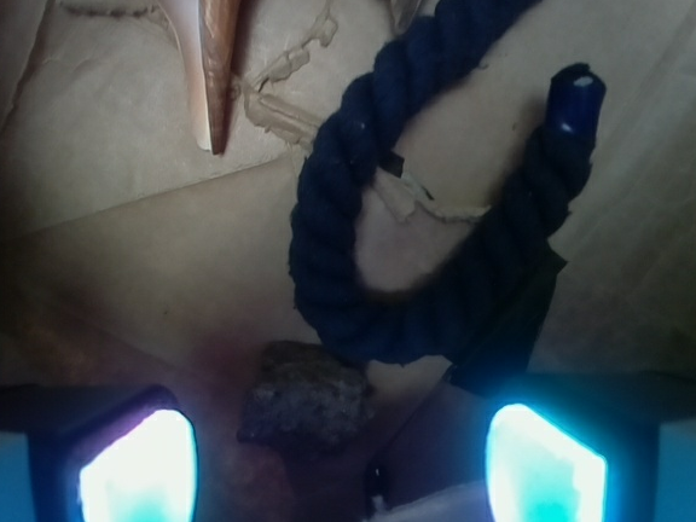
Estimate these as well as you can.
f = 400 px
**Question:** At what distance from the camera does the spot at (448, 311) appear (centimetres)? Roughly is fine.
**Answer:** 11 cm

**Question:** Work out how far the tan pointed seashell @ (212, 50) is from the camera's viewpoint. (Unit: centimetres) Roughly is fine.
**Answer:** 9 cm

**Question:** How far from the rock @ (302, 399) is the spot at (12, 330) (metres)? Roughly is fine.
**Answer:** 0.09 m

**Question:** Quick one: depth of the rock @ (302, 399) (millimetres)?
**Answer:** 108 mm

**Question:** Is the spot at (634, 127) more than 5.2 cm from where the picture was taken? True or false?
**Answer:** True

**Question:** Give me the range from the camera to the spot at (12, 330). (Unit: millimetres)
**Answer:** 112 mm

